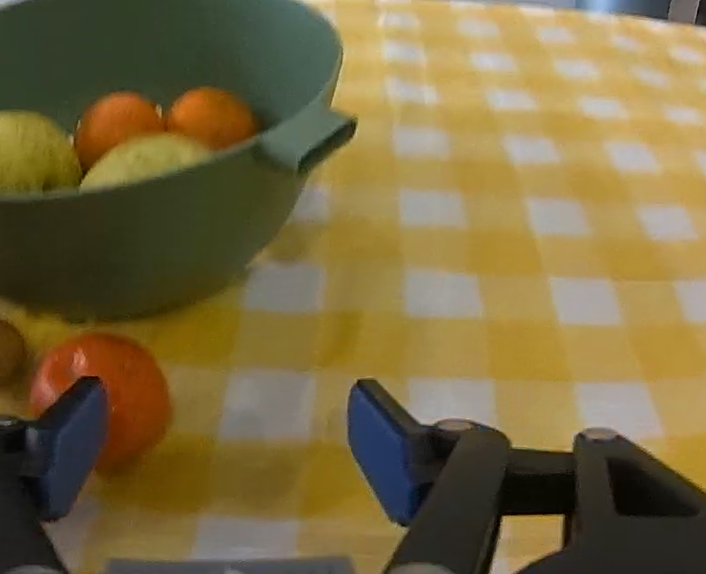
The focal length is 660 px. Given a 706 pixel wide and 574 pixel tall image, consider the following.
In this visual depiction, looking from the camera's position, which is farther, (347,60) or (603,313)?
(347,60)

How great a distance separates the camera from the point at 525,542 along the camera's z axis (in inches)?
7.24

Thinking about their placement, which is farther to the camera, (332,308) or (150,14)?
(150,14)

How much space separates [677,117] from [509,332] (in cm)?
24.0

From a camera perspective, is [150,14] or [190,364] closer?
[190,364]

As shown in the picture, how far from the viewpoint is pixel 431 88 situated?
0.39 m

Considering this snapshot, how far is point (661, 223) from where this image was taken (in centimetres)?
30.5

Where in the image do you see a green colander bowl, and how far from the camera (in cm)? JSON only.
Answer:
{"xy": [97, 250], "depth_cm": 18.9}

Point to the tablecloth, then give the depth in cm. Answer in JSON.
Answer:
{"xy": [593, 215], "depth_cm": 30.6}

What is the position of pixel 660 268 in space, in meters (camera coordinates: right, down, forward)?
(0.142, -0.006, 0.280)

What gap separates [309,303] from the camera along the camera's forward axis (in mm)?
253

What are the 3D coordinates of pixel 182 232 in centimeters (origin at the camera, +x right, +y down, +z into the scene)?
(-5.2, -1.7, 19.7)

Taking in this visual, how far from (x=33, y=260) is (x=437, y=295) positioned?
0.15 metres

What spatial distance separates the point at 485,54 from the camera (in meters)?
0.43

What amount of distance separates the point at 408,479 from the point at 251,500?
105mm

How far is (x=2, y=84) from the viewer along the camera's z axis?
11.12 inches

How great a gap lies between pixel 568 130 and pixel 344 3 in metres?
0.22

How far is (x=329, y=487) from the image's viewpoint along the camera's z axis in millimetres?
198

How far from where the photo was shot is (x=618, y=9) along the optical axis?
1.40 metres
